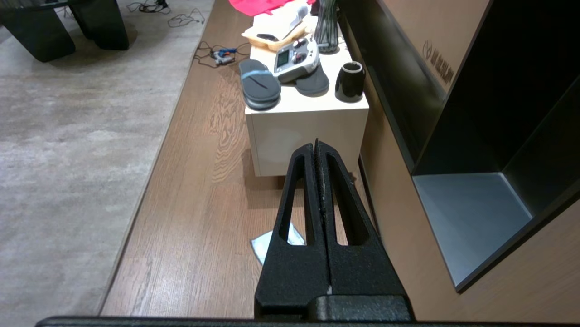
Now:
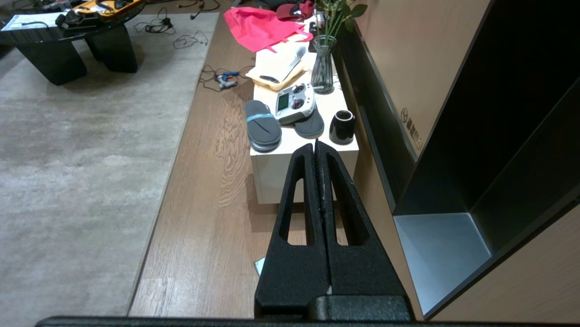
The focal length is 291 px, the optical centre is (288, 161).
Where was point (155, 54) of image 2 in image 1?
[148, 32]
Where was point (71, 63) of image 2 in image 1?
[59, 41]
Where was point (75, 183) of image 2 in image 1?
[56, 159]
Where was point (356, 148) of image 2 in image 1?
[366, 106]
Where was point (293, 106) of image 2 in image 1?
[294, 61]
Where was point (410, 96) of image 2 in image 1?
[434, 27]
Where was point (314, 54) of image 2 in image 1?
[317, 18]
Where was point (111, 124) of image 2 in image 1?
[99, 99]
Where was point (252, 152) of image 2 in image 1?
[247, 111]
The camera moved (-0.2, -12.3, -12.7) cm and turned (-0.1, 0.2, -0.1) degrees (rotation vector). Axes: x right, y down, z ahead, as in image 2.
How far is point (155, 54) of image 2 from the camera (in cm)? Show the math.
Match in image 1: (148, 32)
Lens distortion: small
Without the rotation = (148, 32) rotated by (0.1, -0.2, 0.1) degrees = (147, 31)
Shift in y = 31 - 54 = -23 px
Pixels from centre = 31 - 161 = -130 px
Depth = (focal length × move down - pixels from centre × move ahead) / shift = (291 × (-12.3) - (-130) × (-12.7)) / (-23) = (-3579.3 - 1651) / (-23) = -5230.3 / (-23) = 227.4 cm
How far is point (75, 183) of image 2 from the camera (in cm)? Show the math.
Match in image 1: (56, 159)
Lens distortion: small
Without the rotation = (56, 159) rotated by (0.1, -0.2, 0.1) degrees = (54, 158)
Shift in y = 158 - 183 = -25 px
Pixels from centre = 158 - 161 = -3 px
Depth = (focal length × move down - pixels from centre × move ahead) / shift = (291 × (-12.3) - (-3) × (-12.7)) / (-25) = (-3579.3 - 38.1) / (-25) = -3617.4 / (-25) = 144.7 cm
